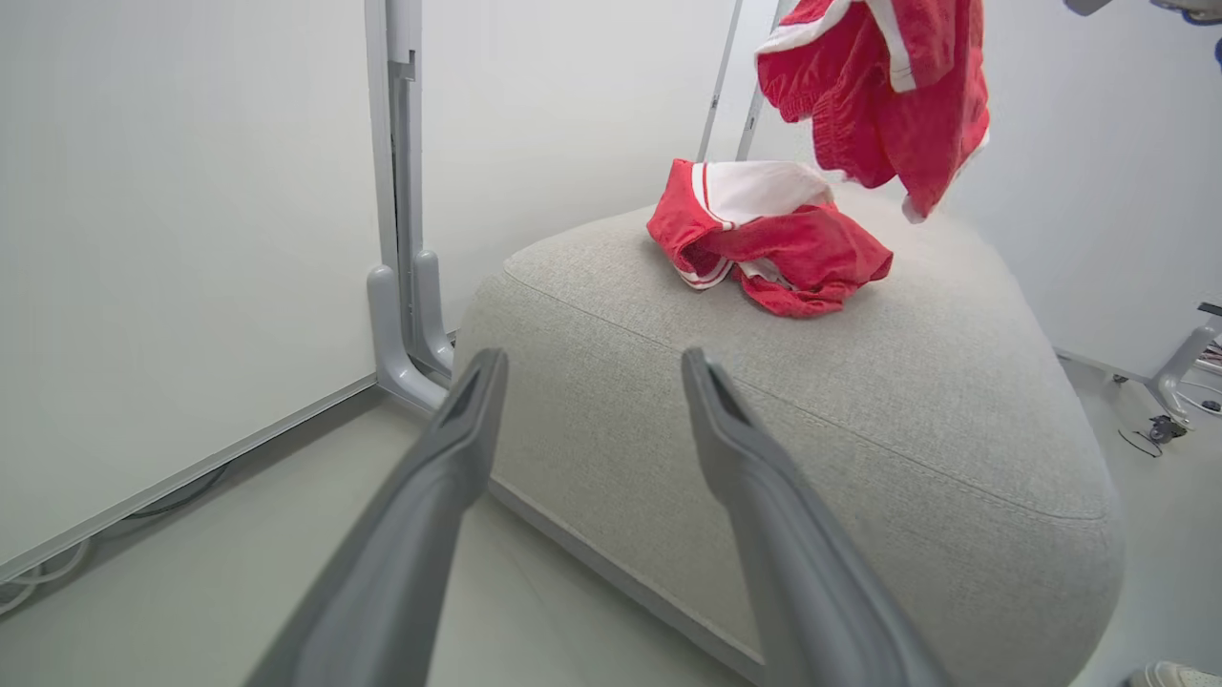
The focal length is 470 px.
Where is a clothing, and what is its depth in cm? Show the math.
Location: (748, 222)
Opposite edges: (752, 297), (794, 162)
Size in pixels = √((794 − 752)² + (297 − 162)²) = 141 px
Actual size ≈ 12.2 cm
Distance = focal length × actual size / size in pixels = 470 × 12.2 / 141 = 40.7 cm
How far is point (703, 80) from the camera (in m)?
1.298
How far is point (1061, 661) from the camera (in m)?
0.262
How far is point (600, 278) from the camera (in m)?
0.425
